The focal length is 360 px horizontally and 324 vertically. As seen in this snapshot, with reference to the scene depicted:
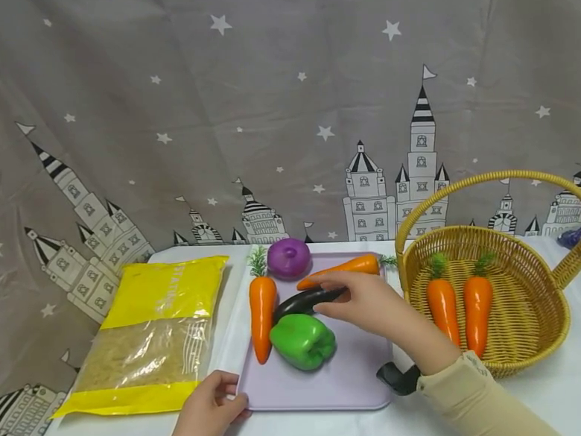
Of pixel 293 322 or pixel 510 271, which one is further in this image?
pixel 510 271

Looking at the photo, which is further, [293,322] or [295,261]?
[295,261]

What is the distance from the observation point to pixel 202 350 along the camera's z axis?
1.777ft

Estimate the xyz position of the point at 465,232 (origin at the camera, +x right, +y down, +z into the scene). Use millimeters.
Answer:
(304, 28, 587)

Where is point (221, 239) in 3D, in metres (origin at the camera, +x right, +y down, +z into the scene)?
(-0.136, 0.049, 0.758)

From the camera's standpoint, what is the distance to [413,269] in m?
0.58

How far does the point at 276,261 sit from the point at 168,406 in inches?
10.75

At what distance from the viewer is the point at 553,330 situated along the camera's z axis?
43.8cm

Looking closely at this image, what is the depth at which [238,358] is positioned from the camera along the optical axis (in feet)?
1.77

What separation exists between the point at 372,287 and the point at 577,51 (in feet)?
1.39

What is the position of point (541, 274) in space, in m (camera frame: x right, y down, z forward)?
(0.382, 0.096, 0.492)

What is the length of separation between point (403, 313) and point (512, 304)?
0.960 ft

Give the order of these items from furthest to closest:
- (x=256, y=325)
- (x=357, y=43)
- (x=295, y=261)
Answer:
1. (x=295, y=261)
2. (x=256, y=325)
3. (x=357, y=43)

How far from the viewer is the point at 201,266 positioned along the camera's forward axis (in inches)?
26.03

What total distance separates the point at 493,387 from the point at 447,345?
5.7 centimetres

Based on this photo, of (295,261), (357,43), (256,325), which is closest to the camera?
(357,43)

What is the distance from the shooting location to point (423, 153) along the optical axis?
0.56 metres

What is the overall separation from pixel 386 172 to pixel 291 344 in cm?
34.0

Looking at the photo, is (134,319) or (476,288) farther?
(134,319)

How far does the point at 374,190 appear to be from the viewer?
61.9 centimetres

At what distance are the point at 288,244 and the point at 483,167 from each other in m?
0.36

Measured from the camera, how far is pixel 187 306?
59.3 centimetres

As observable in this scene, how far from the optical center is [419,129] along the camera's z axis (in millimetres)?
542
